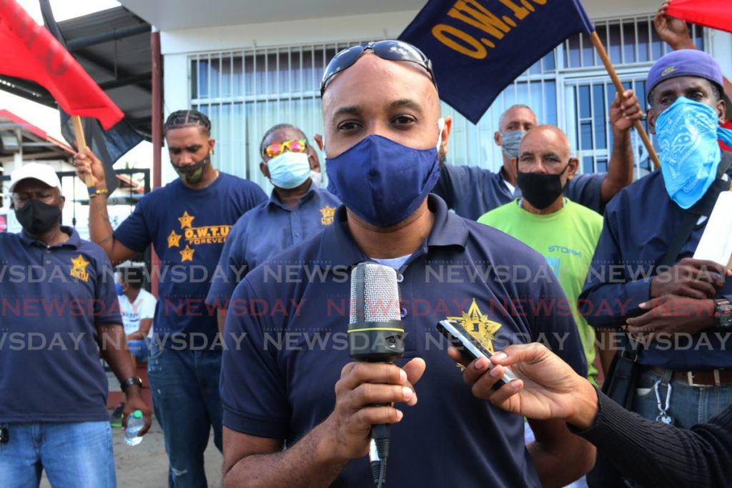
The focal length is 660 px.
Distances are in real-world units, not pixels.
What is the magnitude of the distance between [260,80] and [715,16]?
16.7 feet

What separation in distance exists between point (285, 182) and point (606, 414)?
2.81m

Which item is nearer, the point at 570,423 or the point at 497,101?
the point at 570,423

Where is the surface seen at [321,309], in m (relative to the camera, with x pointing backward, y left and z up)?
(-1.69, 0.11, -0.17)

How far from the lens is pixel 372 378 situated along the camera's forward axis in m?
1.29

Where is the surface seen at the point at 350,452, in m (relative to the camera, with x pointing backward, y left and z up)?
(-1.39, 0.03, -0.44)

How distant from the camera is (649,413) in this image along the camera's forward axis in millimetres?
2701

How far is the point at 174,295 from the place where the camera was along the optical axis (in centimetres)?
427

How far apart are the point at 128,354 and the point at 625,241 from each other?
306cm

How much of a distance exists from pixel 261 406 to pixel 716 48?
650 cm

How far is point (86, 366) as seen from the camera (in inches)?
148

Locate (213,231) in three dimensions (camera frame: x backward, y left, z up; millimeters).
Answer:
(-4348, 999, 80)

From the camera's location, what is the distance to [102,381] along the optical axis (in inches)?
152

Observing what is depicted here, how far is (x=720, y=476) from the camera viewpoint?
179 centimetres

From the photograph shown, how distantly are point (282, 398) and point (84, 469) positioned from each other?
2430 millimetres

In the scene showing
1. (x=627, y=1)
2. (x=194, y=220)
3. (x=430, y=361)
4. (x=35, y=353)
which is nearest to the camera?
(x=430, y=361)

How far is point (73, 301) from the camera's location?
12.5ft

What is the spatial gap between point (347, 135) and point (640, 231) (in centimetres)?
169

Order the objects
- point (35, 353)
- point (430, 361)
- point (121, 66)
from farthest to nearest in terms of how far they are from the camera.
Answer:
point (121, 66), point (35, 353), point (430, 361)

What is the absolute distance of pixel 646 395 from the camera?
2.75 meters

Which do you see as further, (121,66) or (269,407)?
(121,66)

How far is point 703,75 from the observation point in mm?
2971

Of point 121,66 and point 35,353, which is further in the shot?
point 121,66
